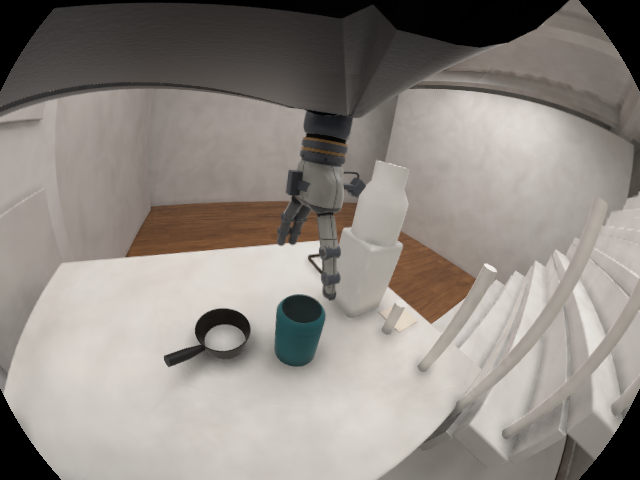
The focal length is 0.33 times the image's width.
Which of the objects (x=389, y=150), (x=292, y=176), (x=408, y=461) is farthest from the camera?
(x=389, y=150)

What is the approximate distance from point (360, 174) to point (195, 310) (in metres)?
4.824

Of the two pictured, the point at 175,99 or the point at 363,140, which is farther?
the point at 363,140

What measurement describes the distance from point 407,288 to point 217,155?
3.448 metres

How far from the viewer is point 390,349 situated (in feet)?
1.480

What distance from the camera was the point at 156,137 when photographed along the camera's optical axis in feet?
7.901

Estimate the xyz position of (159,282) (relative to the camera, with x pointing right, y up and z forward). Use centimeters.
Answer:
(-46.9, -12.4, 48.9)

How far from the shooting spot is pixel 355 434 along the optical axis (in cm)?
25.6

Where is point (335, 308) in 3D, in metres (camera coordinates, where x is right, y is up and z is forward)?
(0.043, -0.188, 0.563)

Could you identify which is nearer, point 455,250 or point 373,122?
point 455,250

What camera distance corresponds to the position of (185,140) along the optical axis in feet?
8.869

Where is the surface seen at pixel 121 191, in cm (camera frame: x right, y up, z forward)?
(-207.3, 50.6, 149.0)

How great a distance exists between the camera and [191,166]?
2956mm

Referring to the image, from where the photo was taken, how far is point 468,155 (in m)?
2.454

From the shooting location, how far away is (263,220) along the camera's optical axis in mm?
3081

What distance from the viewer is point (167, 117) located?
2357 mm

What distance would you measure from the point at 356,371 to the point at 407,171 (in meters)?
0.445

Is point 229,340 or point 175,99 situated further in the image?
point 175,99

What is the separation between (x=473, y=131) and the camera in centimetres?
228.9

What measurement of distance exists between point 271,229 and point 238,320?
2480 millimetres

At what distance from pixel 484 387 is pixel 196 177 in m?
3.960

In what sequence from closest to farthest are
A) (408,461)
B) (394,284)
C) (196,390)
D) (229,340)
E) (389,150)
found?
(196,390) → (229,340) → (408,461) → (394,284) → (389,150)

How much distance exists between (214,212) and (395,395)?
10.984 feet
